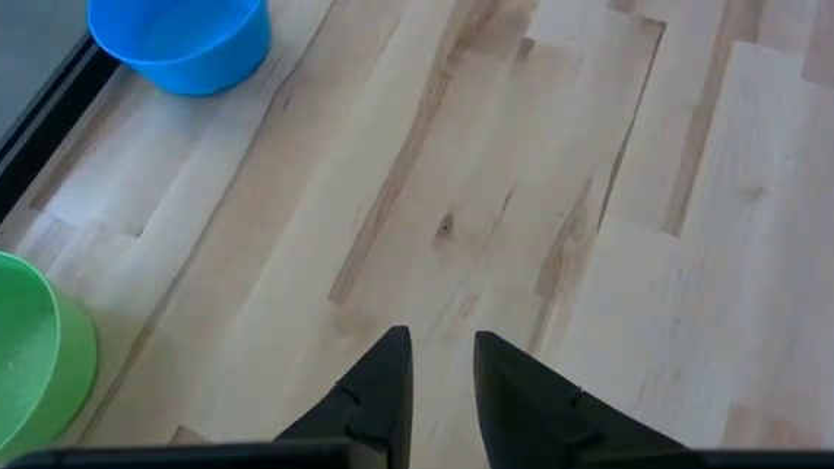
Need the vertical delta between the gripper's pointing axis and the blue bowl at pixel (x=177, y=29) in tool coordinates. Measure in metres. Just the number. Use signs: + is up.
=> 0.103
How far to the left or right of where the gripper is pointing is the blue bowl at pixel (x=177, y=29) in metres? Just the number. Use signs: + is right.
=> -0.182
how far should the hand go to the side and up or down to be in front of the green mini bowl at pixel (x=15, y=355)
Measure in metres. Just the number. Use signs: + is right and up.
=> -0.242, -0.089
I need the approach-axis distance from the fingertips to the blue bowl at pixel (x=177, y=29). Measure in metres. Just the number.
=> 0.296
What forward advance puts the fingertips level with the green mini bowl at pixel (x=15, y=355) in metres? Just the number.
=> 0.146
